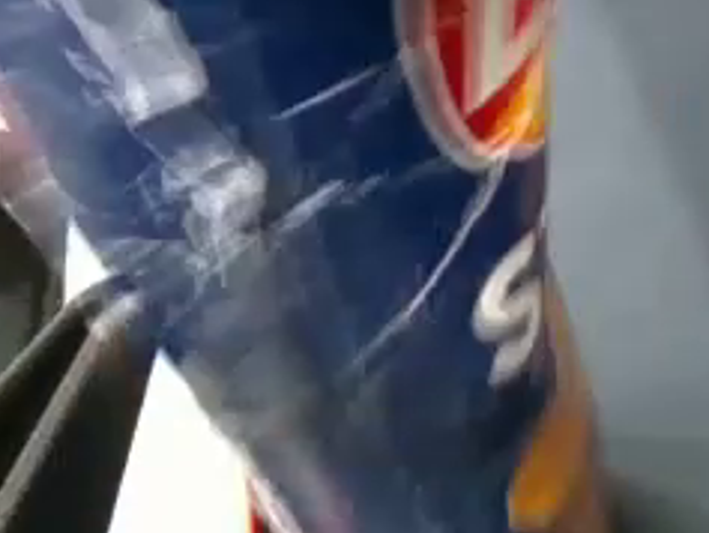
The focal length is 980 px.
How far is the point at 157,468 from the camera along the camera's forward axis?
26.4 cm

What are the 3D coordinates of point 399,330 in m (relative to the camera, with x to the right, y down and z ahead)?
(0.006, 0.008, 0.116)

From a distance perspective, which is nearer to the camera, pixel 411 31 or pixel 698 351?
pixel 411 31

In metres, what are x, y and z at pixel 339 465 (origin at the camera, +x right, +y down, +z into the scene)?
(-0.002, 0.027, 0.134)

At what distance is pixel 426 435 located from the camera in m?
0.132

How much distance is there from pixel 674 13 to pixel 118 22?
31.6 cm

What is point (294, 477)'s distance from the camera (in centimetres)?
13.8

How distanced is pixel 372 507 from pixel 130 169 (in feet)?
0.223

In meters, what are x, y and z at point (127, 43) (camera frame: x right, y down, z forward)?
(-0.019, -0.019, 0.086)

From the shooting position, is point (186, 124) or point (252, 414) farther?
point (252, 414)

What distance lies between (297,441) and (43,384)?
3.7 cm

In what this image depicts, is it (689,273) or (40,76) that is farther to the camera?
(689,273)

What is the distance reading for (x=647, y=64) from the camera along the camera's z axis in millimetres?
343

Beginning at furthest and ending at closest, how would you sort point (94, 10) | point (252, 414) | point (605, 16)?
point (605, 16) > point (252, 414) > point (94, 10)

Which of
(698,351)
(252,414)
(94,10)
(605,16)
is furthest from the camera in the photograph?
(605,16)

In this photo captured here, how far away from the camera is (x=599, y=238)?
29.4cm

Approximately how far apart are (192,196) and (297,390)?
33 millimetres

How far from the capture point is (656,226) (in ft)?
0.958

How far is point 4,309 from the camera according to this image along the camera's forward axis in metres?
0.496

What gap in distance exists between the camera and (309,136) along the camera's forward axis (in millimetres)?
95

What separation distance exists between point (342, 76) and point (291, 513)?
0.079 m

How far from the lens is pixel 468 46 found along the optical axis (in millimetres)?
97
